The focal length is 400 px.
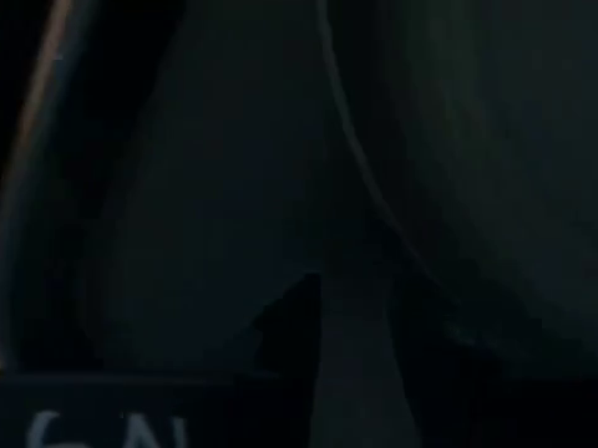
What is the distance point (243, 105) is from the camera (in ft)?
0.42

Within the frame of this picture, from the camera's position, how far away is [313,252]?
12.8 cm

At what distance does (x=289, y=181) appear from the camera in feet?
0.42

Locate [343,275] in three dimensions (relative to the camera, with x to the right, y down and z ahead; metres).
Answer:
(0.014, 0.016, 0.127)

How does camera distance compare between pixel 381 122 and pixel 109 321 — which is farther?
pixel 109 321

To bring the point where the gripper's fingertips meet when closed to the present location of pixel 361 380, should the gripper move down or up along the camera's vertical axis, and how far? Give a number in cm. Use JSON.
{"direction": "down", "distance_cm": 3.1}

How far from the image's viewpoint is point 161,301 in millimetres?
142

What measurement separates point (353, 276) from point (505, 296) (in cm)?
4.6

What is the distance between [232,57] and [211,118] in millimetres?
20

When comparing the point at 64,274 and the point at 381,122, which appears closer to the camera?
the point at 381,122

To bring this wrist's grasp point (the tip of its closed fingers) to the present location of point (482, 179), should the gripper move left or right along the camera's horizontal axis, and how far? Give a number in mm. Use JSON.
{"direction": "right", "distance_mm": 36}

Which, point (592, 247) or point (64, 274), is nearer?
point (592, 247)

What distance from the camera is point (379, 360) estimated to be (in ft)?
0.42

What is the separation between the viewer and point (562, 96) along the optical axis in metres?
0.11

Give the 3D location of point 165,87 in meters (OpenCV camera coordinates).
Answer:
(-0.042, -0.043, 0.131)

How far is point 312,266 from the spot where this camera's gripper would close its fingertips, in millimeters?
25

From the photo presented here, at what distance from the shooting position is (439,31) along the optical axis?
11.3 centimetres

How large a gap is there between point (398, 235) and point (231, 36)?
7.9 cm

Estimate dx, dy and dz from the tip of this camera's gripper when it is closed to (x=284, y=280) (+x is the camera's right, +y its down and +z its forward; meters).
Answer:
(-0.022, -0.002, 0.023)

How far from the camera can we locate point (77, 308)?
0.488 feet

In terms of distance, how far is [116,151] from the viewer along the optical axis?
0.447 feet

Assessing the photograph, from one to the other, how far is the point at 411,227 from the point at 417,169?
0.02 m

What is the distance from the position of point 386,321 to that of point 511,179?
5.7 cm

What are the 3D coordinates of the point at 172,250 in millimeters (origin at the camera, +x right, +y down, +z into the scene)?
(-42, 9, 139)
